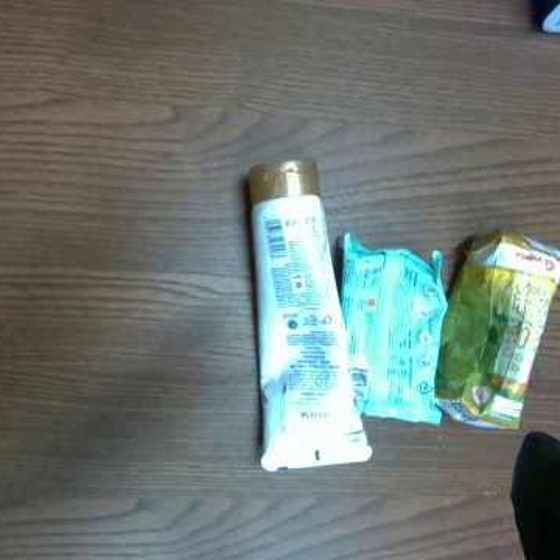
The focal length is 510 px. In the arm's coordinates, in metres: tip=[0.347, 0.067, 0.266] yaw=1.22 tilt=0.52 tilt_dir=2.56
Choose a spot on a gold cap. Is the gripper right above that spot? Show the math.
Gold cap: at (280, 179)
Where the gripper would land: (188, 346)
Error right in the image ≈ 0.057 m
Error up in the image ≈ 0.112 m
Image right, in the arm's axes = (cos(yaw), sin(yaw)) = (cos(1.22), sin(1.22)) = (0.344, 0.939)
Image up, in the arm's axes = (-sin(yaw), cos(yaw)) = (-0.939, 0.344)
Move = error right · image right + error up · image up = 0.057 · (0.344, 0.939) + 0.112 · (-0.939, 0.344) = (-0.086, 0.092) m
Target = tip + move = (0.347, 0.067) + (-0.086, 0.092) = (0.261, 0.159) m
Length of the move = √((-0.086)² + 0.092²) = 0.126 m
Lined up (within 0.02 m)? 0.126 ≥ 0.02, so no
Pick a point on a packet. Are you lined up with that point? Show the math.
Packet: at (395, 304)
Where the gripper would land: (188, 346)
Error right in the image ≈ 0.145 m
Error up in the image ≈ 0.031 m
Image right, in the arm's axes = (cos(yaw), sin(yaw)) = (cos(1.22), sin(1.22)) = (0.344, 0.939)
Image up, in the arm's axes = (-sin(yaw), cos(yaw)) = (-0.939, 0.344)
Move = error right · image right + error up · image up = 0.145 · (0.344, 0.939) + 0.031 · (-0.939, 0.344) = (0.021, 0.147) m
Target = tip + move = (0.347, 0.067) + (0.021, 0.147) = (0.368, 0.214) m
Length of the move = √(0.021² + 0.147²) = 0.148 m
Lined up (within 0.02 m)? 0.148 ≥ 0.02, so no
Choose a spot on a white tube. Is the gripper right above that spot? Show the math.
White tube: at (311, 425)
Where the gripper would land: (188, 346)
Error right in the image ≈ 0.082 m
Error up in the image ≈ -0.051 m
Image right, in the arm's axes = (cos(yaw), sin(yaw)) = (cos(1.22), sin(1.22)) = (0.344, 0.939)
Image up, in the arm's axes = (-sin(yaw), cos(yaw)) = (-0.939, 0.344)
Move = error right · image right + error up · image up = 0.082 · (0.344, 0.939) + (-0.051) · (-0.939, 0.344) = (0.076, 0.059) m
Target = tip + move = (0.347, 0.067) + (0.076, 0.059) = (0.423, 0.126) m
Length of the move = √(0.076² + 0.059²) = 0.096 m
Lined up (within 0.02 m)? 0.096 ≥ 0.02, so no
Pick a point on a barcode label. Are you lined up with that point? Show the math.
Barcode label: at (274, 226)
Where the gripper would land: (188, 346)
Error right in the image ≈ 0.053 m
Error up in the image ≈ 0.081 m
Image right, in the arm's axes = (cos(yaw), sin(yaw)) = (cos(1.22), sin(1.22)) = (0.344, 0.939)
Image up, in the arm's axes = (-sin(yaw), cos(yaw)) = (-0.939, 0.344)
Move = error right · image right + error up · image up = 0.053 · (0.344, 0.939) + 0.081 · (-0.939, 0.344) = (-0.058, 0.078) m
Target = tip + move = (0.347, 0.067) + (-0.058, 0.078) = (0.289, 0.145) m
Length of the move = √((-0.058)² + 0.078²) = 0.097 m
Lined up (within 0.02 m)? 0.097 ≥ 0.02, so no
